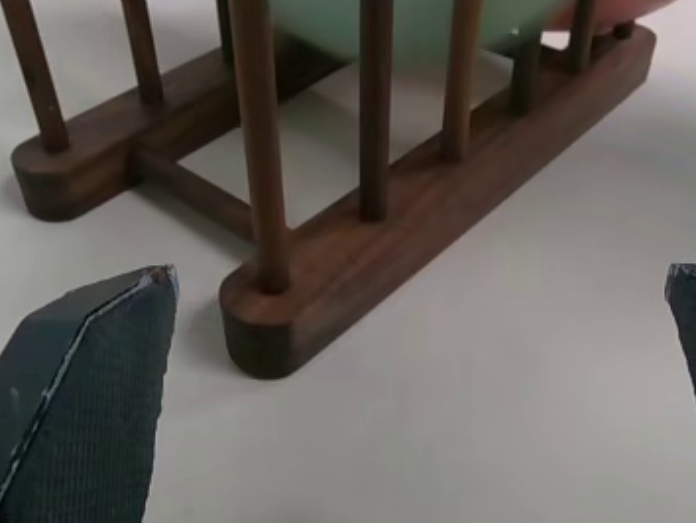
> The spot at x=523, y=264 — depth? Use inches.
Close to 8.9 in.
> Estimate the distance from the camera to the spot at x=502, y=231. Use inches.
9.4 in from the camera.
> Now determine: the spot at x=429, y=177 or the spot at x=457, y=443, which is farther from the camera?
The spot at x=429, y=177 is further.
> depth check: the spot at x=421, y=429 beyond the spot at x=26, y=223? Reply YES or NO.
NO
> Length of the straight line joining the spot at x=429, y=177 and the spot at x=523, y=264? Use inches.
Around 1.5 in.
